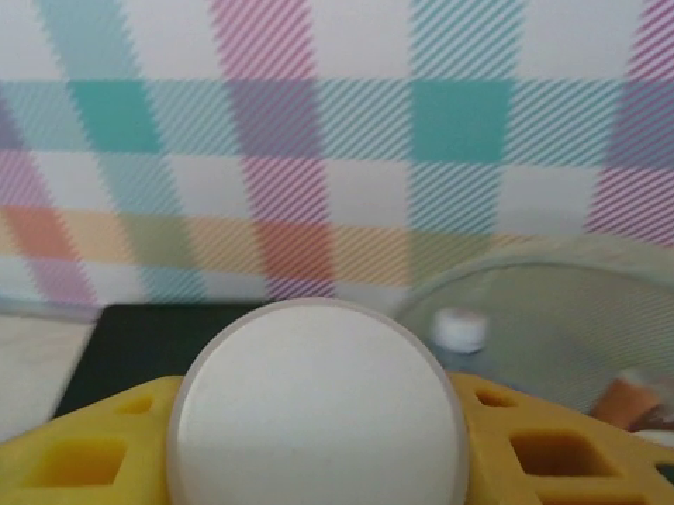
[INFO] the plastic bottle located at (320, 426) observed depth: 6.7 cm
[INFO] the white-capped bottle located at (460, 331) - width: 3.4 cm
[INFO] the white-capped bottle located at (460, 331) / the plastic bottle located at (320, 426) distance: 30.2 cm
